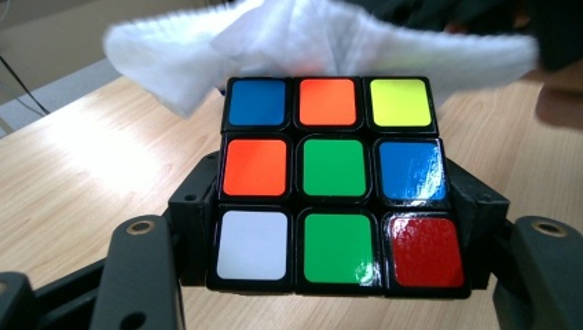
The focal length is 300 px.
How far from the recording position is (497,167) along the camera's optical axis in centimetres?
24.4

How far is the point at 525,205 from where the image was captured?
8.47 inches

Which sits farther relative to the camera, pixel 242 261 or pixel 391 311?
pixel 391 311

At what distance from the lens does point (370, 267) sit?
72 millimetres

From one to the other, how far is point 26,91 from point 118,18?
1.696 feet

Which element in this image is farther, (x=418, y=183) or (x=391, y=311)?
(x=391, y=311)

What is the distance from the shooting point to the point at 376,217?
0.254 feet

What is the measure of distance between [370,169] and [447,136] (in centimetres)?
23.3

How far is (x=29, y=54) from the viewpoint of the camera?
1.206m

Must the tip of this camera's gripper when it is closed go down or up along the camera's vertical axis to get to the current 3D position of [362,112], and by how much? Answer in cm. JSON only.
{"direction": "up", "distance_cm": 1.7}

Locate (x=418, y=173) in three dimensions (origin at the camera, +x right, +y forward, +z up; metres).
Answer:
(0.034, 0.080, -0.002)

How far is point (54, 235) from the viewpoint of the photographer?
250 mm

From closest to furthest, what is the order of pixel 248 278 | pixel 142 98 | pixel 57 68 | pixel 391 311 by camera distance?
pixel 248 278
pixel 391 311
pixel 142 98
pixel 57 68

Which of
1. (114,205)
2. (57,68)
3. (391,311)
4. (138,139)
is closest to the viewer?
(391,311)

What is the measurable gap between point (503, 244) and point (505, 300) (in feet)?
0.041

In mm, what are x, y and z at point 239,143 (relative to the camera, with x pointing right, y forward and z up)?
(-15, 85, 6)

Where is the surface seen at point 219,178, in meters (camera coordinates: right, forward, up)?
(-0.020, 0.083, -0.004)

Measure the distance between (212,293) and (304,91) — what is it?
0.534 feet

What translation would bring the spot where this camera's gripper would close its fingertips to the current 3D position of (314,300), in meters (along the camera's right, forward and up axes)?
(0.004, 0.075, -0.083)

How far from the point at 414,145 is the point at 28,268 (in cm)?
29.3

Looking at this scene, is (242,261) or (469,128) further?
(469,128)

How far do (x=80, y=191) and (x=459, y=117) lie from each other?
0.378 metres

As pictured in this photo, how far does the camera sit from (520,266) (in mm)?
61

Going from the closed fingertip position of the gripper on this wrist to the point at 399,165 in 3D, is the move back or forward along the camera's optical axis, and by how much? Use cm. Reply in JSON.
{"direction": "back", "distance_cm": 3.0}

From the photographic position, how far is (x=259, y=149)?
84mm

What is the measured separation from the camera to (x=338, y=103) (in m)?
0.087

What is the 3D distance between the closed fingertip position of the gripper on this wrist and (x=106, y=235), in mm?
216
